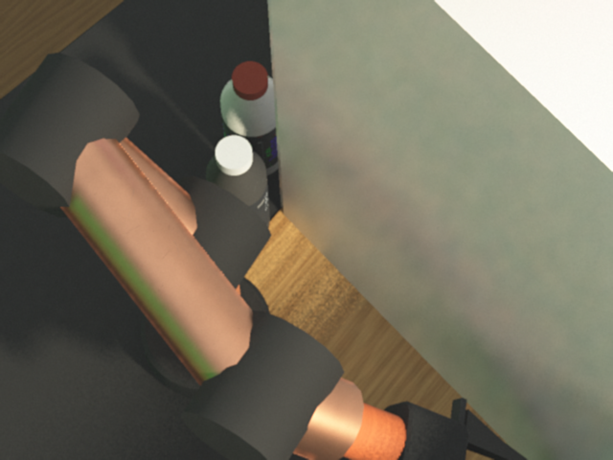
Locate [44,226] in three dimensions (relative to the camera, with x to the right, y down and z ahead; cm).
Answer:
(-23.0, -0.3, 205.7)

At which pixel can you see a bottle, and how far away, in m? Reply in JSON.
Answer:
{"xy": [252, 111], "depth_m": 1.962}

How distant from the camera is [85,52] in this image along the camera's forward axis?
2120 millimetres

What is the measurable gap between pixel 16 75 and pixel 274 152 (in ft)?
3.829

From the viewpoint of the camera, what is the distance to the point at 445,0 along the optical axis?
142.1cm

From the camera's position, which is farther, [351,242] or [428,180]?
[351,242]

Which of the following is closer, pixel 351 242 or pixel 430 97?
pixel 430 97

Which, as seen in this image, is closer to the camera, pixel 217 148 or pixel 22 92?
pixel 22 92

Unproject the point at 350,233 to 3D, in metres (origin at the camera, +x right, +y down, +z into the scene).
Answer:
(0.036, 0.003, 1.925)

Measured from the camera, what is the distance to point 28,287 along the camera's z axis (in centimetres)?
203.6

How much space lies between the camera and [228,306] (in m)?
1.712

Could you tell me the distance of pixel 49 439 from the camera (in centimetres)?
198.5

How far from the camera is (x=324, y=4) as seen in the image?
158.9 cm

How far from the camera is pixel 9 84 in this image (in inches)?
123.34

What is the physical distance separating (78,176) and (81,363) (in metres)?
0.324

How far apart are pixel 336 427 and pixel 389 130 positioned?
22.8cm

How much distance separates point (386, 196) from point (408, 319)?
213mm

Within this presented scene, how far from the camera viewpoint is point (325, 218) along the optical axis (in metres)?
1.956
